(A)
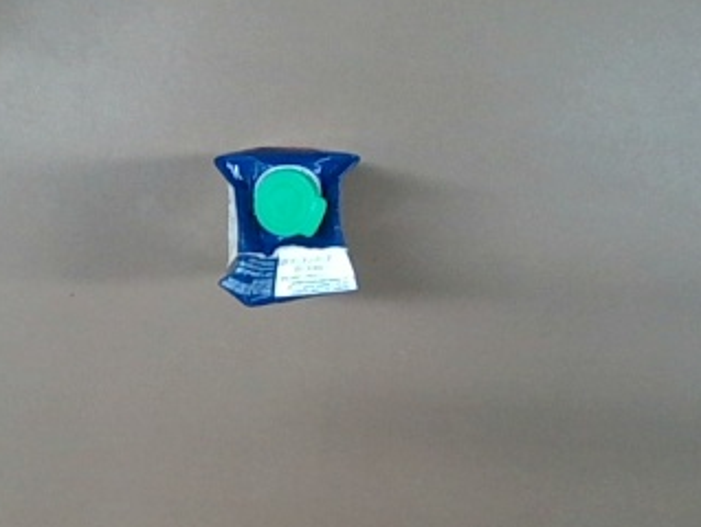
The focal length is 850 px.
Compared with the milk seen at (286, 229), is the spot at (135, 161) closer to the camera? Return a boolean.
false

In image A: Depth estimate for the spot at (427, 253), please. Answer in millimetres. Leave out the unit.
614

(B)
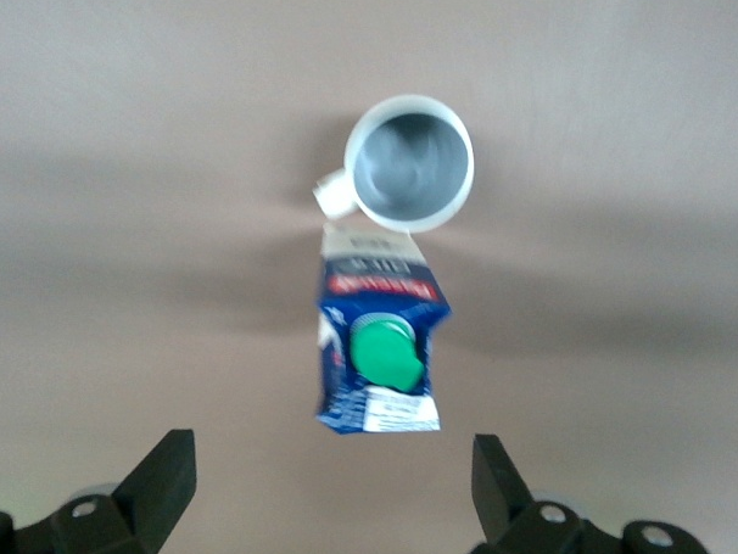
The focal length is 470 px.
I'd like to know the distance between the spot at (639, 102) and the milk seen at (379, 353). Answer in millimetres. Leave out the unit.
332

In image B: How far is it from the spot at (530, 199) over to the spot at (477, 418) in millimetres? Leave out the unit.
223

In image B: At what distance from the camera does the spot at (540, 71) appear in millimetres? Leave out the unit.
383

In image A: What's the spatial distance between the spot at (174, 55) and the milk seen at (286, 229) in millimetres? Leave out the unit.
236

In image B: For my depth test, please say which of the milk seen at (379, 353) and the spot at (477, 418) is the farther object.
spot at (477, 418)

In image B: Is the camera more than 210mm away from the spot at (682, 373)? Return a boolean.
true

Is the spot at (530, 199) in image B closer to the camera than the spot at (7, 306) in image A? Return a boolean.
true

